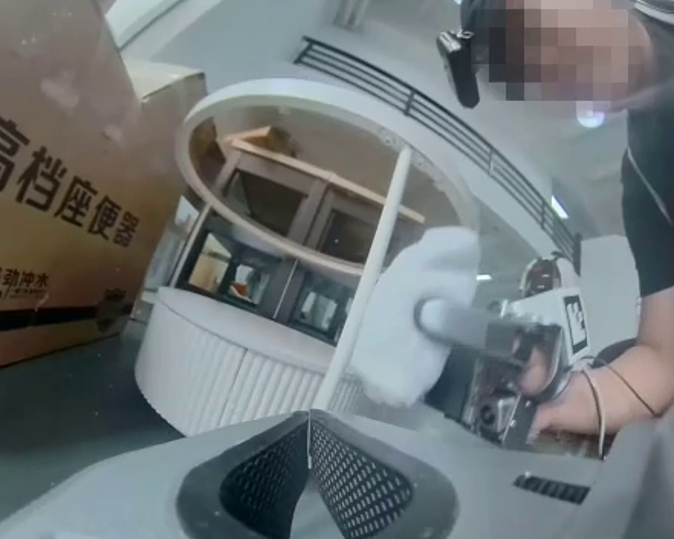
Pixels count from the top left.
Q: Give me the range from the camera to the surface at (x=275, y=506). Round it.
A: 6 centimeters
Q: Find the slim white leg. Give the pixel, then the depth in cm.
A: (x=378, y=261), 18 centimeters
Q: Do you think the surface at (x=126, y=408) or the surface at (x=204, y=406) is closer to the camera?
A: the surface at (x=204, y=406)
